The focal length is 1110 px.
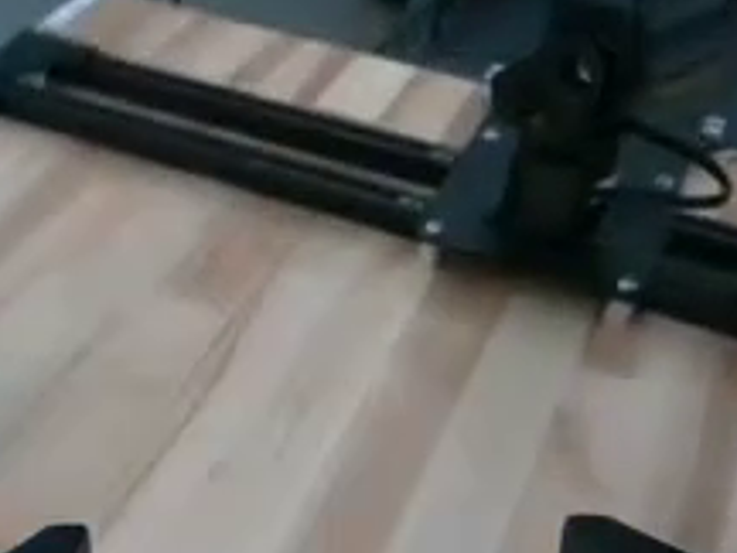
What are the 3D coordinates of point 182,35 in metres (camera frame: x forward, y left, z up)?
(0.816, 0.138, 0.175)

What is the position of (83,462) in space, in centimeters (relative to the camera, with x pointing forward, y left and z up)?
(49.6, 13.3, -8.6)

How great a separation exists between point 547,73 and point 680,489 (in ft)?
0.695

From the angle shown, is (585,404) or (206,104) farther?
(206,104)

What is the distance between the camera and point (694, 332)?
2.023 ft

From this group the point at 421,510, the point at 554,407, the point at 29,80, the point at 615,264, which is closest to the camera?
the point at 421,510

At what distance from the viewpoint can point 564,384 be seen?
574mm

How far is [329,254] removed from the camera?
637 mm

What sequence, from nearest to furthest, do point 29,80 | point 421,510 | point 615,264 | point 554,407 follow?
1. point 421,510
2. point 554,407
3. point 615,264
4. point 29,80

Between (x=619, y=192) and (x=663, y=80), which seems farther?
(x=619, y=192)

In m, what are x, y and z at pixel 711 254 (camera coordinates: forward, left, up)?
(0.646, -0.187, 0.011)

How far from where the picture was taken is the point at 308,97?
76.6cm

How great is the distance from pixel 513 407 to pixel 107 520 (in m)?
0.208

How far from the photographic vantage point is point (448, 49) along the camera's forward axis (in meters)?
2.383

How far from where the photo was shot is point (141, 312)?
58.0 centimetres

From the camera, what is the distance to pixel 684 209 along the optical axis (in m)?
0.670

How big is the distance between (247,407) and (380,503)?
0.274 ft

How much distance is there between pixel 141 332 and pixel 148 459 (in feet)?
0.286

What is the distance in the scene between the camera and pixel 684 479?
1.748 ft

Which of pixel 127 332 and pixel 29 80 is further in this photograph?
pixel 29 80

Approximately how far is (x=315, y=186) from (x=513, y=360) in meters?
0.164

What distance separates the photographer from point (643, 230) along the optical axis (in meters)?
0.634

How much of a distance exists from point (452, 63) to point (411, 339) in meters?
1.793
